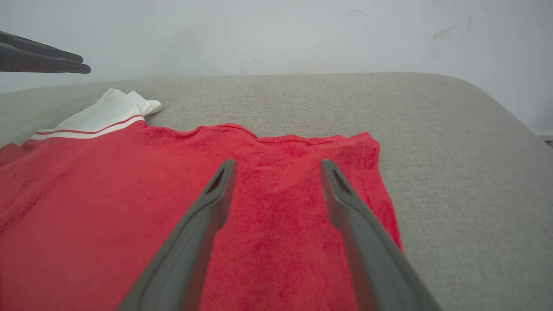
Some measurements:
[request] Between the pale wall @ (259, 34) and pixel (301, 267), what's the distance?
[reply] 50.1 cm
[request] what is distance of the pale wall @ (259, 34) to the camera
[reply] 49.2 cm
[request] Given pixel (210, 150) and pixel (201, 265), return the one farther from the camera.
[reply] pixel (210, 150)
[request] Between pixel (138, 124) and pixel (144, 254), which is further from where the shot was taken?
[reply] pixel (138, 124)
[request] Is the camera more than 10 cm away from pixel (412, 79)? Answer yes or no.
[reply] yes
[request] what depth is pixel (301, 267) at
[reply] 14.6 cm
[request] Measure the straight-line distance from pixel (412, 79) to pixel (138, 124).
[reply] 42.1 cm
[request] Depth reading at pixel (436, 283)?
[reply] 14.1 cm
